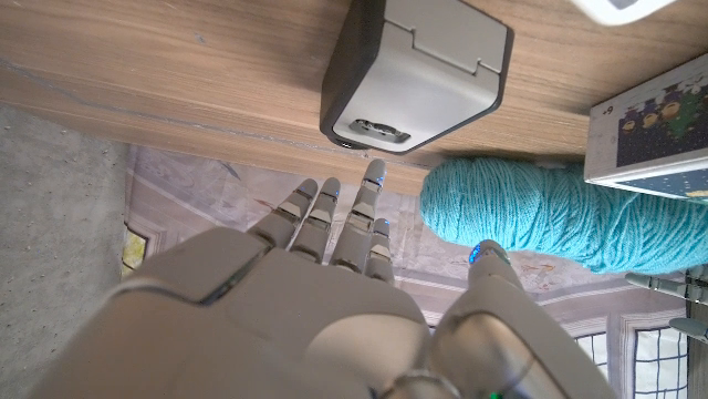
**Question:** What's the z-distance of the lock seen at <415, 68> from the camera, in centimetres? No need to be exact. Say it as you would aloud.
**Answer:** Twelve centimetres

**Question:** Give me the direct distance from the spot at <651, 60> to the spot at <471, 14>. (in centimetres) No need to be exact. Say it as you would aloud.
**Answer:** Eleven centimetres

**Question:** Say whether the spot at <583, 17> sits closer to the lens than the spot at <401, 214> does.
**Answer:** Yes

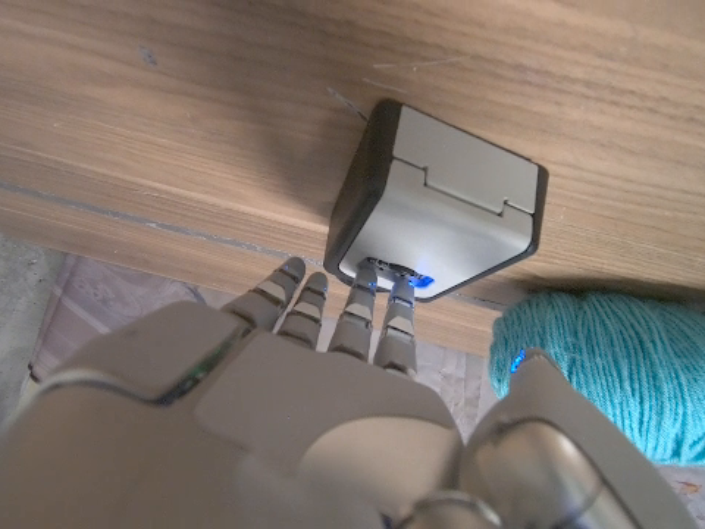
**Question:** What's the z-distance of the lock seen at <438, 202> from the camera, in centimetres? No need to be exact. Say it as you would aloud.
**Answer:** Thirteen centimetres

**Question:** Give me the direct distance from the lock seen at <438, 202> to the spot at <532, 59>. (in centimetres) No need to be exact. Say it as you would aloud.
**Answer:** Five centimetres

**Question:** Say whether the spot at <532, 59> sits closer to the lens than the spot at <228, 128> does.
**Answer:** Yes

